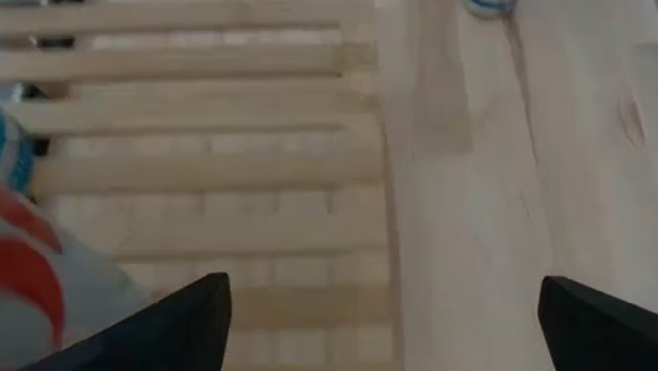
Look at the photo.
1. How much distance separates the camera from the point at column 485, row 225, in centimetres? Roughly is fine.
35 centimeters
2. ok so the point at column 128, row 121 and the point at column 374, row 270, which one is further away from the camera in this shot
The point at column 128, row 121
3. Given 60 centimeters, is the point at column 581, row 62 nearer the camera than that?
Yep
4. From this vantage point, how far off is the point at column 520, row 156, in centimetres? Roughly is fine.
38 centimeters
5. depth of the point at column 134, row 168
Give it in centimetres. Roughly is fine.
19 centimeters
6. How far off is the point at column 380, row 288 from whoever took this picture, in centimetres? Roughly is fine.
17 centimeters
